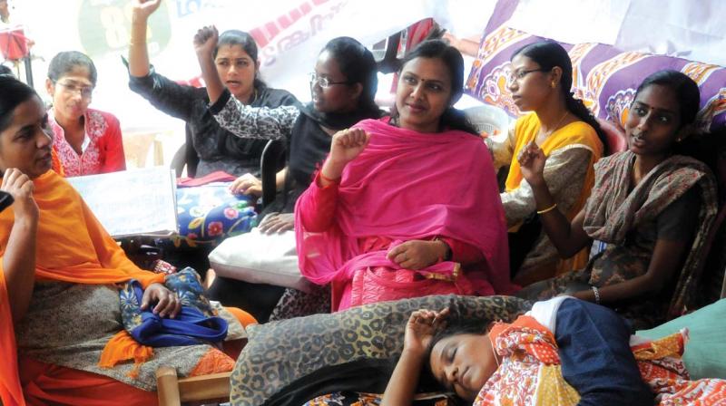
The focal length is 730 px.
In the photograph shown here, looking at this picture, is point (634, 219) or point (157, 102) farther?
point (157, 102)

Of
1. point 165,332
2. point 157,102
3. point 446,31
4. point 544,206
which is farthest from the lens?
point 446,31

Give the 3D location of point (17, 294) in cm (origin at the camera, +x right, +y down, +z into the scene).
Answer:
(-84, 22, 178)

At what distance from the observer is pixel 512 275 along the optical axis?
8.73ft

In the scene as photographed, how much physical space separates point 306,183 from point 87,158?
3.52 feet

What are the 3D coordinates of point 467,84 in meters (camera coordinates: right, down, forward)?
(0.51, -0.57, 3.55)

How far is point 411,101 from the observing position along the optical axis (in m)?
2.36

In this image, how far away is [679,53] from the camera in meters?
2.75

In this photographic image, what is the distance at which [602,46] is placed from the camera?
295cm

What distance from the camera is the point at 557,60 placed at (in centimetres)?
267

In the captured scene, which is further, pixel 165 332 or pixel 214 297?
pixel 214 297

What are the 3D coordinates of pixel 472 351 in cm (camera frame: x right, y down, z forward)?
(24, 33, 161)

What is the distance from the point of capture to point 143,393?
1.83m

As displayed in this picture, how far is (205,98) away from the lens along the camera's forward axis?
321 centimetres

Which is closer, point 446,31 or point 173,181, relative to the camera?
point 173,181

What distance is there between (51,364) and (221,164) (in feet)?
5.29

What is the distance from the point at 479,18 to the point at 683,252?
6.40 ft

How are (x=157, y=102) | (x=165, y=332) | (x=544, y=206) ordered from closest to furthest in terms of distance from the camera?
(x=165, y=332) < (x=544, y=206) < (x=157, y=102)

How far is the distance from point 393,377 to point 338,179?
2.74 feet

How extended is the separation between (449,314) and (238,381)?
0.54m

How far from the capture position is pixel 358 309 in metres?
1.86

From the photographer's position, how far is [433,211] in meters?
2.31

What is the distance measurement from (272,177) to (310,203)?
622 mm
